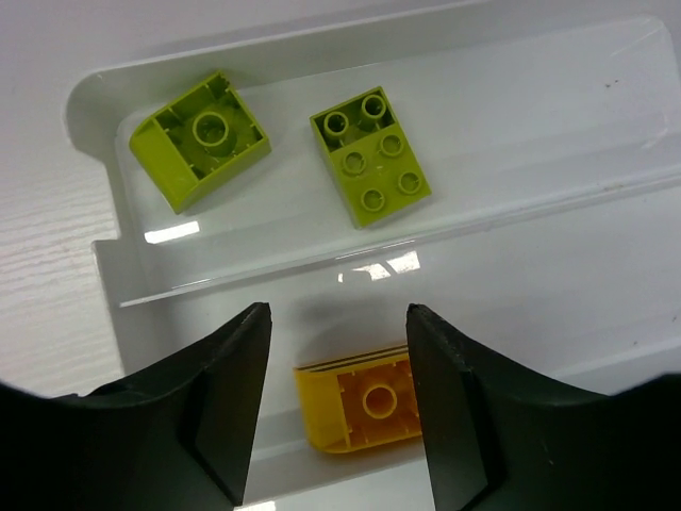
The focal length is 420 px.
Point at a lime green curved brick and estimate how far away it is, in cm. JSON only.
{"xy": [204, 137], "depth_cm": 15.9}
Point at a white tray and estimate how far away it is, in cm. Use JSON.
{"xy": [537, 112], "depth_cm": 18.7}
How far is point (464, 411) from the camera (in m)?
0.08
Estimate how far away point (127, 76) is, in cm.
14.3
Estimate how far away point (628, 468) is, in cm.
3.9
